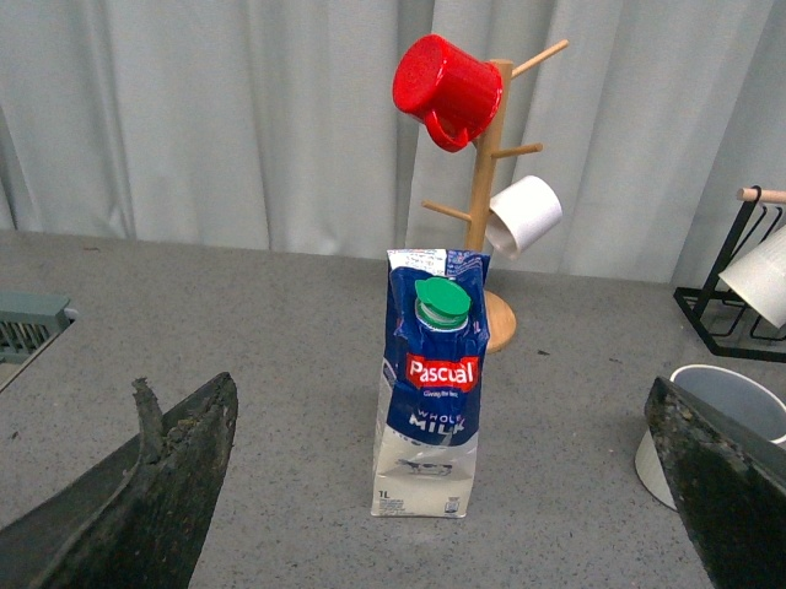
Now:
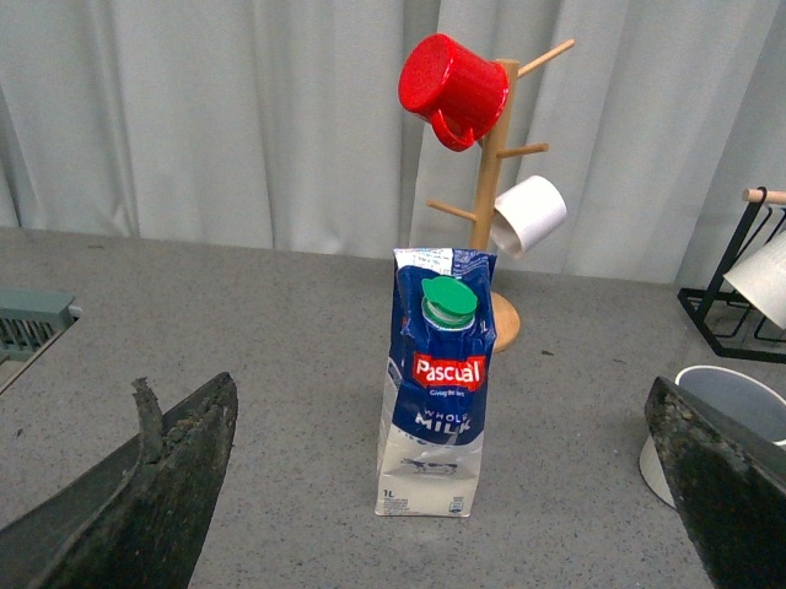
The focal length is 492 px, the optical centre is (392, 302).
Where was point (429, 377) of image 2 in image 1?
[422, 378]
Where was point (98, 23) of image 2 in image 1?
[93, 25]
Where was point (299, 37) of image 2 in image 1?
[293, 38]
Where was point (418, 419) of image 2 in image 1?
[412, 419]
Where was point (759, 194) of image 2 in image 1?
[754, 193]
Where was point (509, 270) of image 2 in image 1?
[504, 270]
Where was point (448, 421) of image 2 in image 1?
[442, 422]
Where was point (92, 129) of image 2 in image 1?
[87, 131]
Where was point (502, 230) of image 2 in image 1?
[498, 230]
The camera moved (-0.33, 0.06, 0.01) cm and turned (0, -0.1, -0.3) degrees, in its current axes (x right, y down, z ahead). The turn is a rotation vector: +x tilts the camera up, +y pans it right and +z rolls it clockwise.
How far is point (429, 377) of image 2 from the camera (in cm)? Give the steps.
Match in image 1: (422, 378)
Lens distortion: small
Corrected for the turn = (422, 378) rotated by (0, 0.1, 0.3) degrees = (422, 378)
Disparity in x = 422 - 429 = -7 px, too small to triangulate
Estimated depth ≈ 27.7 cm
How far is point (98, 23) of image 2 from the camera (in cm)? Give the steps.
Match in image 1: (93, 25)
Lens distortion: small
Corrected for the turn = (93, 25) rotated by (0, 0.1, 0.3) degrees = (96, 24)
Disparity in x = 96 - 98 = -2 px, too small to triangulate
Estimated depth ≈ 57.9 cm
